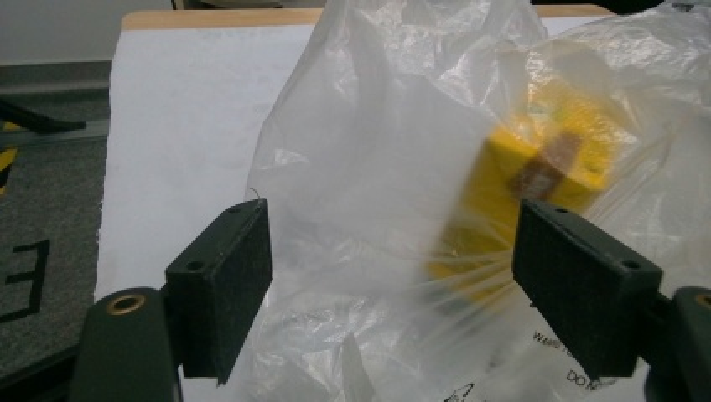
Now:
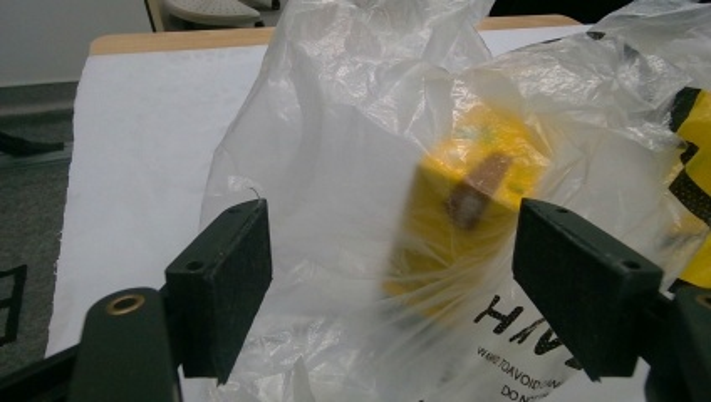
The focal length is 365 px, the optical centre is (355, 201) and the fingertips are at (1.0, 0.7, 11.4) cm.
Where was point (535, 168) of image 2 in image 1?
[618, 145]
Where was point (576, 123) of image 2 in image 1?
[663, 99]
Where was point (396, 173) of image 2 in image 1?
[465, 147]
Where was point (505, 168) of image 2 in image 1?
[584, 145]
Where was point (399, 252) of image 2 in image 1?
[456, 231]
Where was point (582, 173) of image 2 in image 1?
[661, 155]
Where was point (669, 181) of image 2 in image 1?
out of view
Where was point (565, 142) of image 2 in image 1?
[650, 120]
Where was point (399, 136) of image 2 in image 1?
[474, 108]
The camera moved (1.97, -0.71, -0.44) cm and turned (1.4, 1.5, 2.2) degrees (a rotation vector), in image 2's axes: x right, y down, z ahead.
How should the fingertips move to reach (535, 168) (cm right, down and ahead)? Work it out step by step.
Same point in image 1: (618, 145)
Lens distortion: small
With the camera's turn undone = (618, 145) rotated by (-1.4, -1.5, -2.2) degrees = (601, 145)
Shift in x = 601 - 535 = 66 px
Pixels from centre = 601 - 355 = 246 px
Depth = (focal length · move right - pixels from centre · move ahead) / shift = (365 · 1.97 - 246 · (-0.44)) / 66 = (719.05 - (-108.24)) / 66 = 827.29 / 66 = 12.5 cm
Right of the camera = (x - centre x) · depth / focal length = (535 - 355) · 12.5 / 365 = 6.2 cm
Down from the camera = (y - centre y) · depth / focal length = (168 - 201) · 12.5 / 365 = -1.1 cm
From the fingertips = (right, down, depth) - fingertips = (6.2, -1.1, 12.5) - (1.0, 0.7, 11.4) = (5.2, -1.8, 1.1) cm
Between the fingers? no
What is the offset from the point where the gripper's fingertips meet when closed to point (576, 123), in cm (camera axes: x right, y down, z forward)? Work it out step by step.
Same point in image 1: (663, 99)
Lens distortion: small
With the camera's turn undone = (663, 99) rotated by (-1.4, -1.5, -2.2) degrees = (641, 99)
Shift in x = 641 - 576 = 65 px
Pixels from centre = 641 - 355 = 286 px
Depth = (focal length · move right - pixels from centre · move ahead) / shift = (365 · 1.97 - 286 · (-0.44)) / 65 = (719.05 - (-125.84)) / 65 = 844.89 / 65 = 13.0 cm
Right of the camera = (x - centre x) · depth / focal length = (576 - 355) · 13.0 / 365 = 7.9 cm
Down from the camera = (y - centre y) · depth / focal length = (123 - 201) · 13.0 / 365 = -2.8 cm
From the fingertips = (right, down, depth) - fingertips = (7.9, -2.8, 13.0) - (1.0, 0.7, 11.4) = (6.9, -3.5, 1.6) cm
Between the fingers? no
